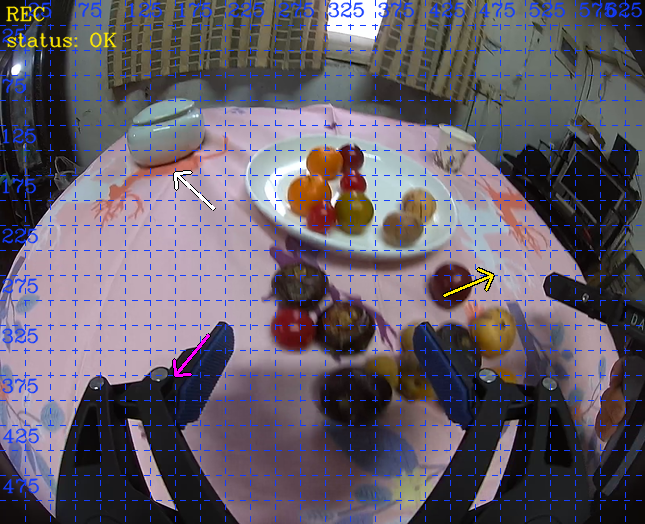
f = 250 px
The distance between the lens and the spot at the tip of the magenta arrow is 6.7 cm.
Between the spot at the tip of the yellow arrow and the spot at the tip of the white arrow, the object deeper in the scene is the spot at the tip of the white arrow.
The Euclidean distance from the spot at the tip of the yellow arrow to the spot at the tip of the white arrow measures 43.2 cm.
